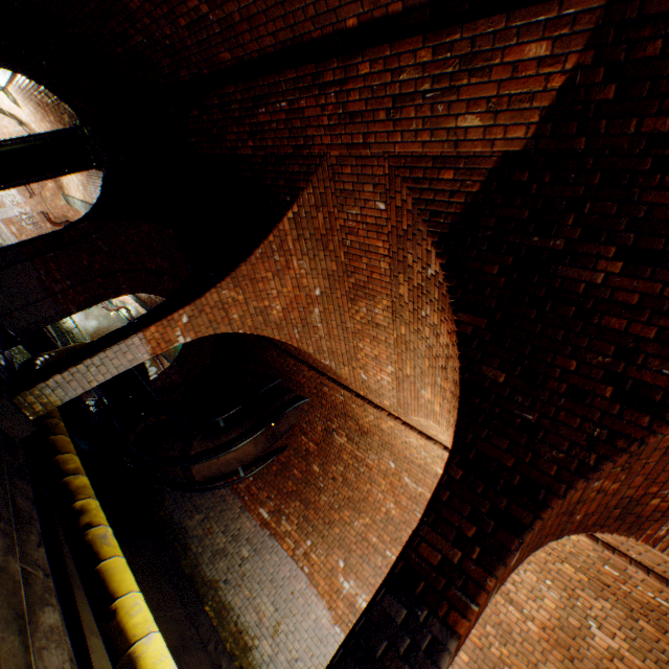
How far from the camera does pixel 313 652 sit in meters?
5.59

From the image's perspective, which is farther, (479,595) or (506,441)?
(506,441)

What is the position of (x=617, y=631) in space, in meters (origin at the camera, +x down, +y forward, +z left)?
(3.88, 4.37, -3.69)

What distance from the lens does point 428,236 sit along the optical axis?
10.8 ft

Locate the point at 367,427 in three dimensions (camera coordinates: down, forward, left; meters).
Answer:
(1.85, 6.69, -0.66)

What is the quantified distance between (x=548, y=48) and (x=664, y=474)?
117 inches

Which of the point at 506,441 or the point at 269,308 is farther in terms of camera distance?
the point at 269,308

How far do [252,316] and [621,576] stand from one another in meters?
6.02

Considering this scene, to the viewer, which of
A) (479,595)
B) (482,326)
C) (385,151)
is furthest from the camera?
(385,151)

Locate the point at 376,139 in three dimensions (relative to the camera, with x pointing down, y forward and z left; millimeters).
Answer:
(-1920, 3295, -417)

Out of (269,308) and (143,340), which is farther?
(269,308)

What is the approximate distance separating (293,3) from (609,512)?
5.24 m

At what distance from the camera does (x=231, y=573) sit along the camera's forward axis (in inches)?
265

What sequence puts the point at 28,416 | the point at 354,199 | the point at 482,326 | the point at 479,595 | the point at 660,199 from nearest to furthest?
the point at 479,595, the point at 660,199, the point at 482,326, the point at 354,199, the point at 28,416

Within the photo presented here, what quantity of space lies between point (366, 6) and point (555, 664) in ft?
26.8

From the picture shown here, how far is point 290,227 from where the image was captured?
189 inches

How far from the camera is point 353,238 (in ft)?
14.4

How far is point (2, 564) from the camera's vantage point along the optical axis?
2494 millimetres

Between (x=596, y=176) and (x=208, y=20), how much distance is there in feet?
14.8

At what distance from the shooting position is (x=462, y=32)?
7.83 feet

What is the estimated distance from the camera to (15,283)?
24.0 ft

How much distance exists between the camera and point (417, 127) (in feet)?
9.68

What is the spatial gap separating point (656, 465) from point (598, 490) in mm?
416
